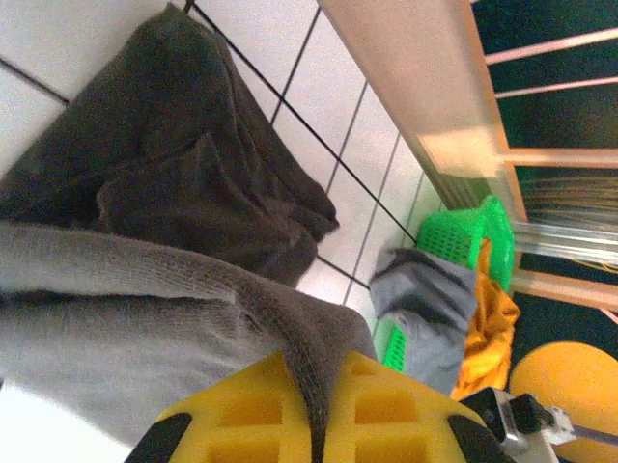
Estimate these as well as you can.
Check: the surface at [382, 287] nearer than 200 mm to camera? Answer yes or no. no
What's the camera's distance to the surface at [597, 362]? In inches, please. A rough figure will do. 24 in
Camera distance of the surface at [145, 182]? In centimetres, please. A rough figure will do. 22 cm
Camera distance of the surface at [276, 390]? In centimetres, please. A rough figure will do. 7 cm
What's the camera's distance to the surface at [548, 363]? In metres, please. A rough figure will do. 0.63 m
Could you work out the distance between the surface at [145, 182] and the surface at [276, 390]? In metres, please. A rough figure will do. 0.18 m
